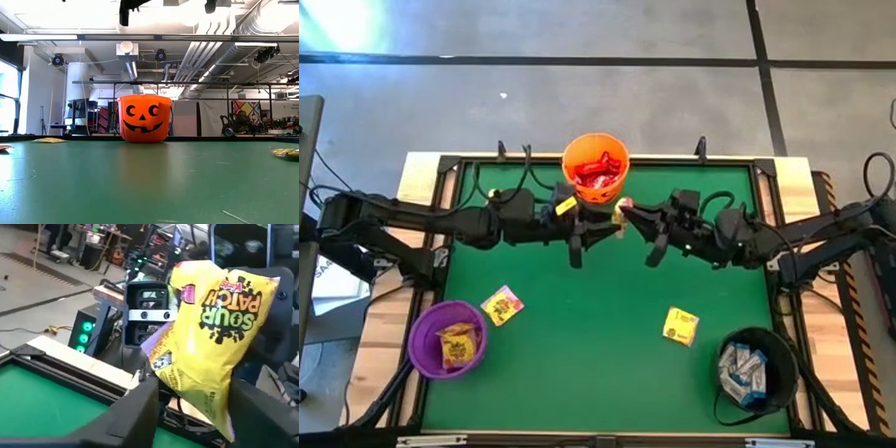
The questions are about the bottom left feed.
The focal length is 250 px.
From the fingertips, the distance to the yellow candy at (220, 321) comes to 32 mm.
